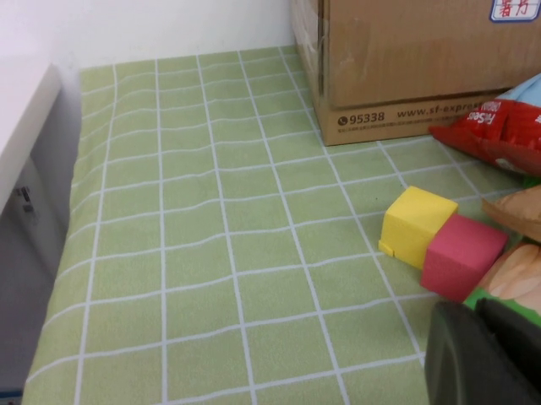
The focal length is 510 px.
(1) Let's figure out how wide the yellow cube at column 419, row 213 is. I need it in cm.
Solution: 3.3
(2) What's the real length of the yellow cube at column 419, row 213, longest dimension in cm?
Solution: 5.0
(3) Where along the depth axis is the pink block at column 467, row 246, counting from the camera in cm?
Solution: 30.7
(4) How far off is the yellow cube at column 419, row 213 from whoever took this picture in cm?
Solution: 33.3
